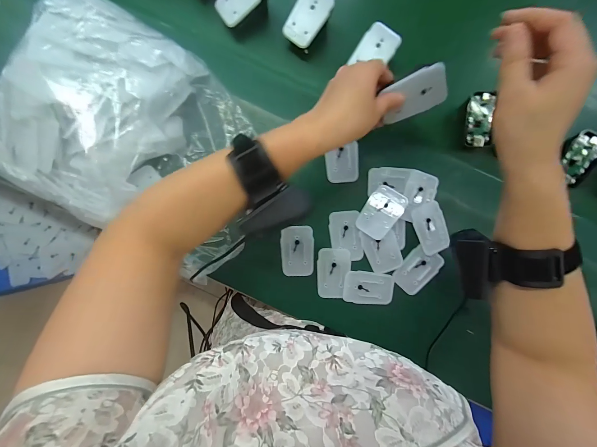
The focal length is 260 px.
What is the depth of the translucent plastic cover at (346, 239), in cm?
36.5
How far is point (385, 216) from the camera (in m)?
0.353
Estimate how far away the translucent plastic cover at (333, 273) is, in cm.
36.3
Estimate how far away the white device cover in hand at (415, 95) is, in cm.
28.6
